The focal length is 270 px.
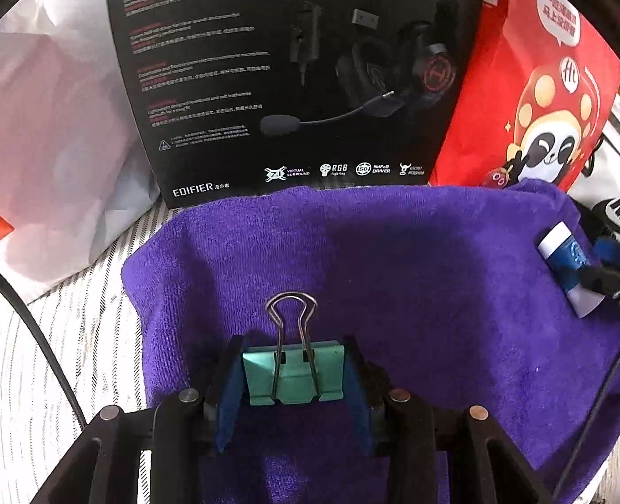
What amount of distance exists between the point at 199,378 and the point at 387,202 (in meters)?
0.127

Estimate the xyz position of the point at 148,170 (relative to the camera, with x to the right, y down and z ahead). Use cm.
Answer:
(-11.1, -5.9, 15.9)

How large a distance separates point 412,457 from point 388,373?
0.072m

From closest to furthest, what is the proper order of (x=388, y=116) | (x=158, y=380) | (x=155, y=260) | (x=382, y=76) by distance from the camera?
(x=158, y=380) < (x=155, y=260) < (x=382, y=76) < (x=388, y=116)

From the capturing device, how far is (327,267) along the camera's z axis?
5.69 inches

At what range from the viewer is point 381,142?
0.171m

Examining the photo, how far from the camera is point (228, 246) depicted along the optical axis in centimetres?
13.1

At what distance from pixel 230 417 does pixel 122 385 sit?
83 mm

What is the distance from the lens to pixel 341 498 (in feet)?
0.263

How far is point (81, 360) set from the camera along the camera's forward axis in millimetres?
109

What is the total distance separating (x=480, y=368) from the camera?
118 mm

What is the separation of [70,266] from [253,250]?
0.129 meters

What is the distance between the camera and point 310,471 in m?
0.088

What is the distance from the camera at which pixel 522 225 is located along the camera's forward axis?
0.566 ft

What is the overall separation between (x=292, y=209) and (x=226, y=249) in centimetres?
3.9

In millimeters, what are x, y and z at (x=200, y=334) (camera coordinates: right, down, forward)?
(-46, 34, 103)

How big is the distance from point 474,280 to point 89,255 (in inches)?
9.97

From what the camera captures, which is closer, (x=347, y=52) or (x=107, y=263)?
(x=347, y=52)

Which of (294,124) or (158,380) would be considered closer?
(158,380)

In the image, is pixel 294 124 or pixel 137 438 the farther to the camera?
pixel 294 124

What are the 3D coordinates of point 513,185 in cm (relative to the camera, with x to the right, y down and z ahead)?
(18.3, -6.4, 18.8)

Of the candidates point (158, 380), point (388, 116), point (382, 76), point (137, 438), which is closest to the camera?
point (137, 438)

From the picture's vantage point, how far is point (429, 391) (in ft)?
0.364
